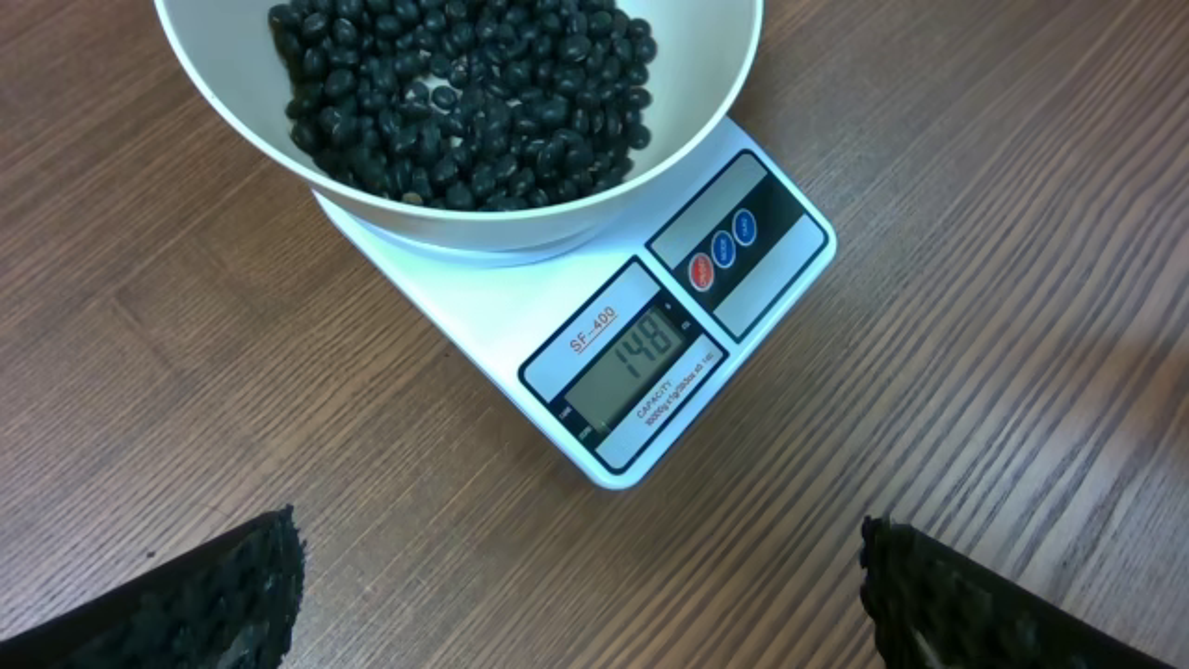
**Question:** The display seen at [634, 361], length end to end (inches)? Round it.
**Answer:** 2 inches.

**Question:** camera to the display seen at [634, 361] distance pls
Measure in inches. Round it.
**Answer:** 9 inches.

